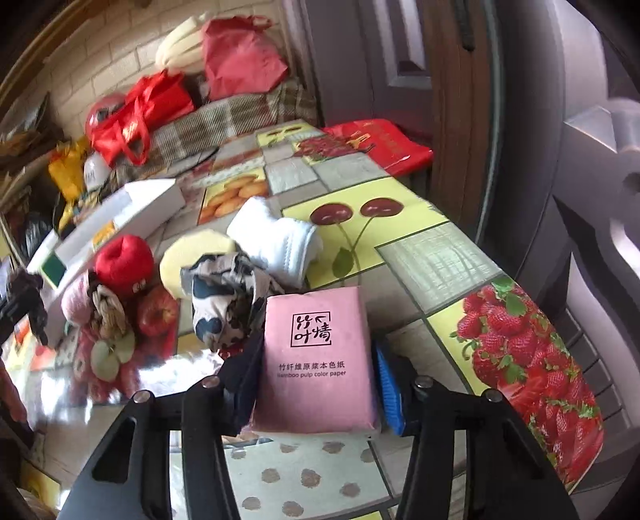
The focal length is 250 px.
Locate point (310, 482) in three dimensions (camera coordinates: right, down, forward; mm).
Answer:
(-3, 93, 79)

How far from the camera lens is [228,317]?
5.02 inches

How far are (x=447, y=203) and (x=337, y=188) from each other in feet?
0.691

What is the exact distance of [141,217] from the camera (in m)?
0.257

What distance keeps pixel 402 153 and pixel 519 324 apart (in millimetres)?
538

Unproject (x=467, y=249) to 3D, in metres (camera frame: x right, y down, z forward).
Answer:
(0.107, -0.015, 0.151)

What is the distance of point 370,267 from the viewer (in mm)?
163

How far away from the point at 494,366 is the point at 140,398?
15.5 cm

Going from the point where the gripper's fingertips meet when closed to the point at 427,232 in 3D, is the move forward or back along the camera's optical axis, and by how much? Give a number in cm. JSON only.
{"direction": "forward", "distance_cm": 4.4}

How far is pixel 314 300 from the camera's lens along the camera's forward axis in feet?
0.372

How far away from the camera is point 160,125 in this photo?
1.907ft

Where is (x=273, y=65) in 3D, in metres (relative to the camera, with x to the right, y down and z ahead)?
(-0.125, -0.589, 0.518)

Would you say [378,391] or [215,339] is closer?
[378,391]

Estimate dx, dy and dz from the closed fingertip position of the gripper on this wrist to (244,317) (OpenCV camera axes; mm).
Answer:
(-42, -10, 5)

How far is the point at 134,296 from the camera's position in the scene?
7.44 inches

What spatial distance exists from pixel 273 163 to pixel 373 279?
285 mm

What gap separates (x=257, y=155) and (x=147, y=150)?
50.3 centimetres

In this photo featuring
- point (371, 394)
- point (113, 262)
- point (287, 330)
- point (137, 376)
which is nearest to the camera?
point (371, 394)

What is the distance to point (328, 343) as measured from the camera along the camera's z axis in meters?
0.098

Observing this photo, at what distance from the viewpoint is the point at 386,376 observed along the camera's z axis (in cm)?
8.2

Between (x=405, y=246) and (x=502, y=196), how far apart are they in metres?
0.261

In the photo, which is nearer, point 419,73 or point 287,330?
point 287,330

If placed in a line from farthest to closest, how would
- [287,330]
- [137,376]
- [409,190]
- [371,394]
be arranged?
1. [409,190]
2. [137,376]
3. [287,330]
4. [371,394]

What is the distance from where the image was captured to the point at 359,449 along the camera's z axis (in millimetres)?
87

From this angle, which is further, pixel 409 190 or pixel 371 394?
pixel 409 190

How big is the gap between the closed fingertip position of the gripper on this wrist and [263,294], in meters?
0.040

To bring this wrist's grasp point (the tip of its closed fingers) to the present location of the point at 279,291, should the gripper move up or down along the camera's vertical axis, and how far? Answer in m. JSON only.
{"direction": "up", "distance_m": 0.024}
